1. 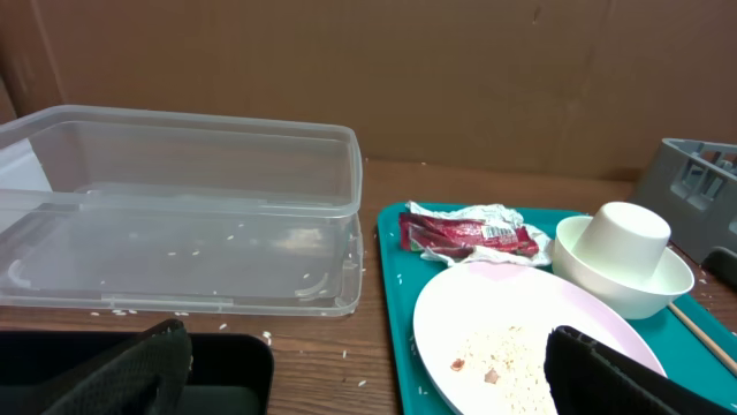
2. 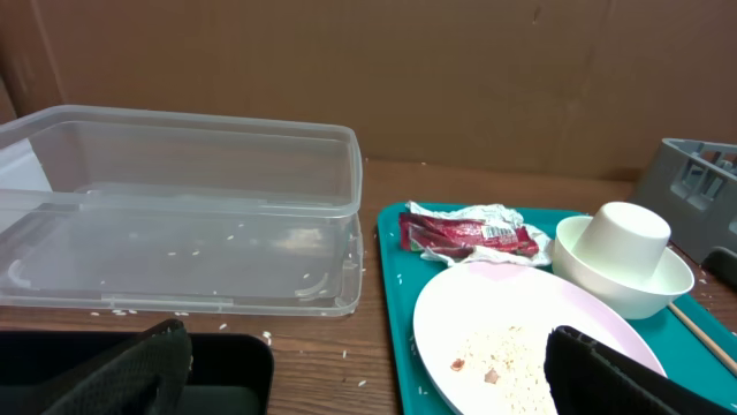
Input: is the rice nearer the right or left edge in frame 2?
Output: right
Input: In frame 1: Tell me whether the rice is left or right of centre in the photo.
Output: right
